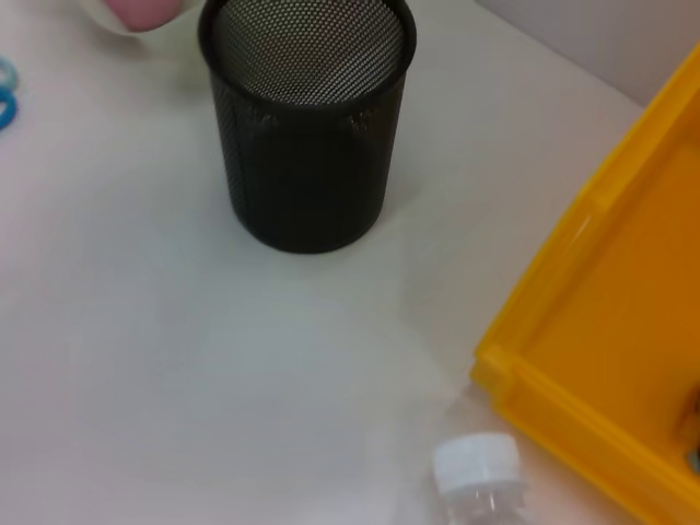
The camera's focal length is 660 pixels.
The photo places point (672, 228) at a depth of 35 cm.
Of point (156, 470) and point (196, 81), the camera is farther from point (196, 81).
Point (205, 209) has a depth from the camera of 33 cm.
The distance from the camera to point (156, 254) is 32 cm.
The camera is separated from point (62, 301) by 30 cm.
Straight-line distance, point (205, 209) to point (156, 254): 3 cm.
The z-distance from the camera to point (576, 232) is 22 cm.
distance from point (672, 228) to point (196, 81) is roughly 27 cm
